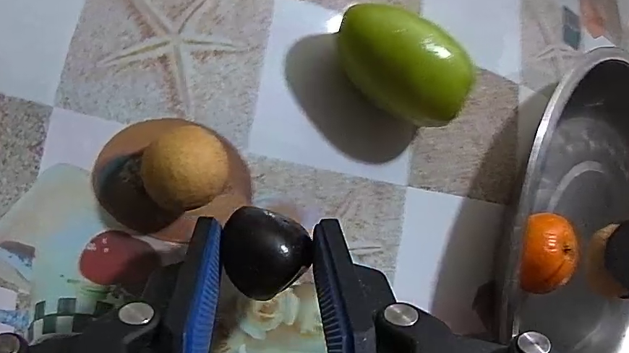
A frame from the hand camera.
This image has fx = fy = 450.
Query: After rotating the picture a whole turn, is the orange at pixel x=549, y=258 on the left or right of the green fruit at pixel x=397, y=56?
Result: Right.
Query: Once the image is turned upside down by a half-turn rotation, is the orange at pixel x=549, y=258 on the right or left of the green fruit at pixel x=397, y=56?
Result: Left.
